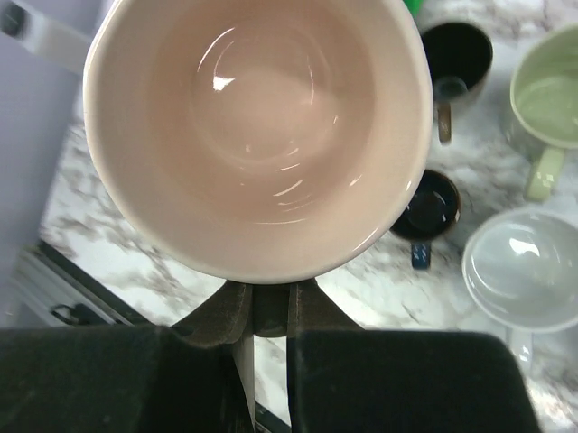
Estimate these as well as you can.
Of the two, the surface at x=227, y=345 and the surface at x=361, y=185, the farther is the surface at x=361, y=185.
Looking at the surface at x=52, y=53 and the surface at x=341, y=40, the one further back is the surface at x=52, y=53.
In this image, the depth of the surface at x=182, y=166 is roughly 4.7 inches.
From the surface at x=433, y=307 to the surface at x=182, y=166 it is 12.5 inches.
